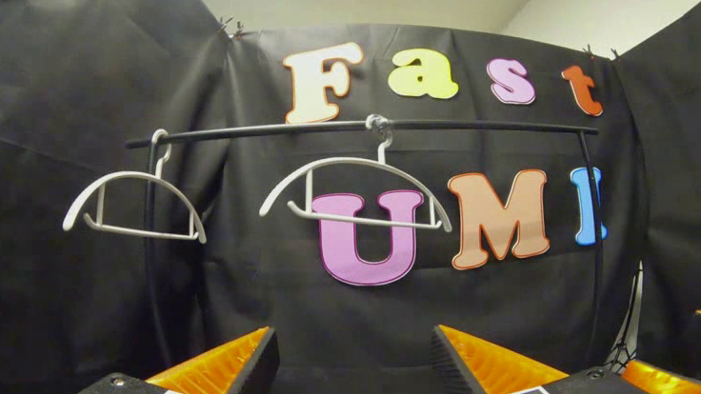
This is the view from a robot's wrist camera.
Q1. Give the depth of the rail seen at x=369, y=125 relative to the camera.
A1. 447 millimetres

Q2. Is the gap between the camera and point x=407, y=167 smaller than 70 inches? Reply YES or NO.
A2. YES

